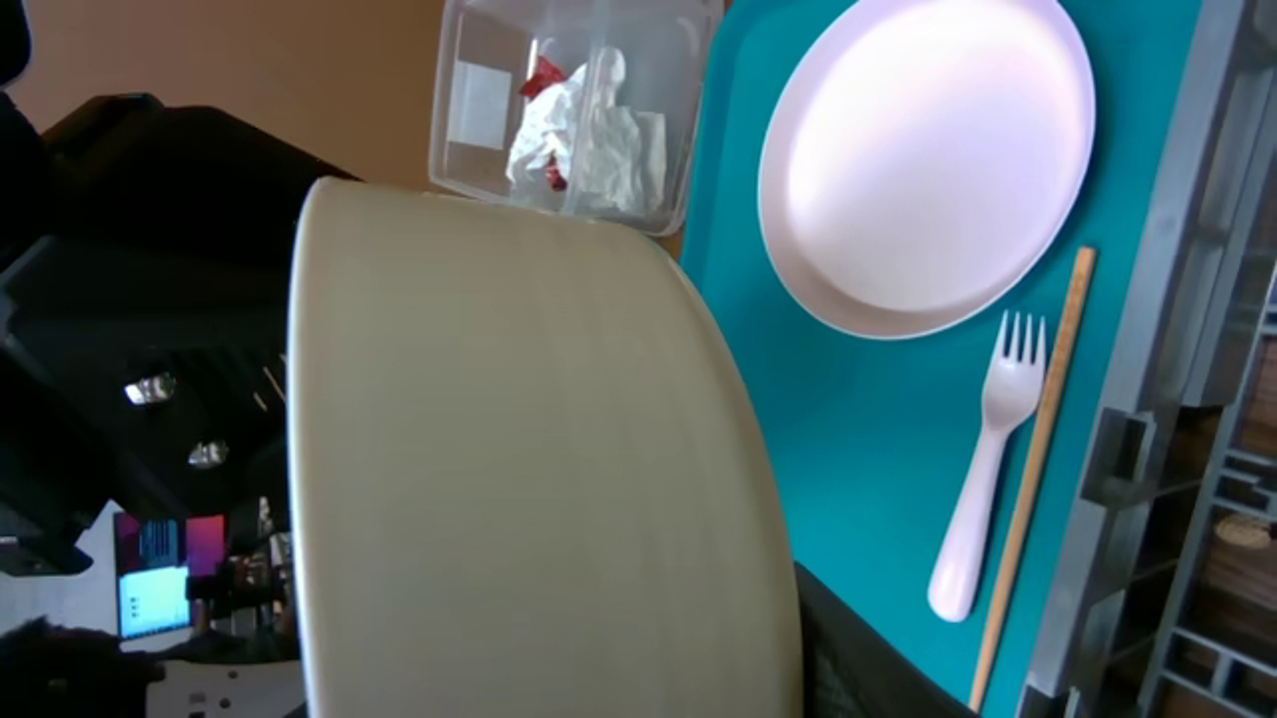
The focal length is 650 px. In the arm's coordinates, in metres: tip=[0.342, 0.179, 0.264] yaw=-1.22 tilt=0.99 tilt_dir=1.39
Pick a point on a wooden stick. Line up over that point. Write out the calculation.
Wooden stick: at (1066, 336)
Going straight down, the gripper lands at: (1076, 473)
Error right in the image ≈ -0.034 m
Error up in the image ≈ 0.046 m
Image right, in the arm's axes = (cos(yaw), sin(yaw)) = (cos(-1.22), sin(-1.22)) = (0.344, -0.939)
Image up, in the arm's axes = (-sin(yaw), cos(yaw)) = (0.939, 0.344)
Move = error right × image right + error up × image up = -0.034 × (0.344, -0.939) + 0.046 × (0.939, 0.344) = (0.031, 0.048) m
New position = tip + move = (0.342, 0.179) + (0.031, 0.048) = (0.373, 0.227) m
Distance to move = √(0.031² + 0.048²) = 0.057 m
Lined up to begin with (within 0.02 m)? 0.057 ≥ 0.02, so no
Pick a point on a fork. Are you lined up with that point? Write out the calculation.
Fork: at (1018, 365)
Going straight down, the gripper lands at: (1076, 473)
Error right in the image ≈ -0.055 m
Error up in the image ≈ 0.032 m
Image right, in the arm's axes = (cos(yaw), sin(yaw)) = (cos(-1.22), sin(-1.22)) = (0.344, -0.939)
Image up, in the arm's axes = (-sin(yaw), cos(yaw)) = (0.939, 0.344)
Move = error right × image right + error up × image up = -0.055 × (0.344, -0.939) + 0.032 × (0.939, 0.344) = (0.011, 0.063) m
New position = tip + move = (0.342, 0.179) + (0.011, 0.063) = (0.353, 0.242) m
Distance to move = √(0.011² + 0.063²) = 0.064 m
Lined up (within 0.02 m)? 0.064 ≥ 0.02, so no
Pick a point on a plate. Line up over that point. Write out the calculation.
Plate: at (932, 126)
Going straight down, the gripper lands at: (1076, 473)
Error right in the image ≈ -0.096 m
Error up in the image ≈ 0.156 m
Image right, in the arm's axes = (cos(yaw), sin(yaw)) = (cos(-1.22), sin(-1.22)) = (0.344, -0.939)
Image up, in the arm's axes = (-sin(yaw), cos(yaw)) = (0.939, 0.344)
Move = error right × image right + error up × image up = -0.096 × (0.344, -0.939) + 0.156 × (0.939, 0.344) = (0.113, 0.144) m
New position = tip + move = (0.342, 0.179) + (0.113, 0.144) = (0.455, 0.323) m
Distance to move = √(0.113² + 0.144²) = 0.183 m
Lined up to begin with (within 0.02 m)? 0.183 ≥ 0.02, so no
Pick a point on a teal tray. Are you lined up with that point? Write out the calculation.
Teal tray: at (866, 405)
Going straight down, the gripper lands at: (1076, 473)
Error right in the image ≈ -0.140 m
Error up in the image ≈ 0.008 m
Image right, in the arm's axes = (cos(yaw), sin(yaw)) = (cos(-1.22), sin(-1.22)) = (0.344, -0.939)
Image up, in the arm's axes = (-sin(yaw), cos(yaw)) = (0.939, 0.344)
Move = error right × image right + error up × image up = -0.140 × (0.344, -0.939) + 0.008 × (0.939, 0.344) = (-0.041, 0.134) m
New position = tip + move = (0.342, 0.179) + (-0.041, 0.134) = (0.301, 0.313) m
Distance to move = √((-0.041)² + 0.134²) = 0.140 m
Lined up (within 0.02 m)? 0.140 ≥ 0.02, so no
